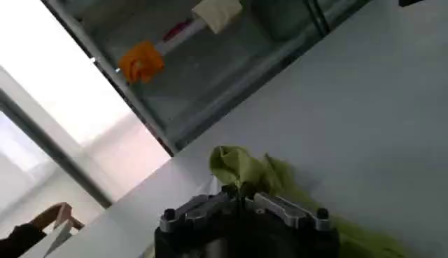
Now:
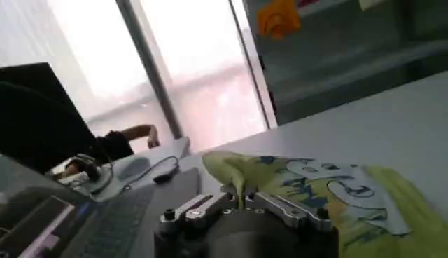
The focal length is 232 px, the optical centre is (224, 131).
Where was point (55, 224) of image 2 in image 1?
out of view
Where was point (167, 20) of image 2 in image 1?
[45, 88]
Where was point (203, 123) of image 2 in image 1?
[125, 177]
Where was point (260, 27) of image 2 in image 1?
[126, 75]
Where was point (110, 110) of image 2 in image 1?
[11, 202]
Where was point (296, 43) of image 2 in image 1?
[181, 73]
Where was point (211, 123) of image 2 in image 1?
[133, 173]
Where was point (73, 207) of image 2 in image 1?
out of view
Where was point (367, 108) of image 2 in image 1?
[205, 140]
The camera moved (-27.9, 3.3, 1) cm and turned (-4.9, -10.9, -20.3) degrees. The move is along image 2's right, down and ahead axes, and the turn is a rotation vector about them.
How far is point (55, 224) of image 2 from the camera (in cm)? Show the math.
Match in image 1: out of view, so can't triangulate
Estimated depth ≈ 43.6 cm
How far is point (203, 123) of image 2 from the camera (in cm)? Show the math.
Match in image 1: (125, 177)
Lens distortion: small
Corrected for the turn = (125, 177) rotated by (4.9, 10.9, 20.3) degrees = (168, 128)
Disparity in x = 168 - 203 = -35 px
Pixels from centre = 168 - 224 = -56 px
Depth = (focal length × move right - pixels from centre × move ahead) / disparity = (232 × (-27.9) - (-56) × 1) / (-35) = (-6472.8 - (-56)) / (-35) = -6416.8 / (-35) = 183.3 cm
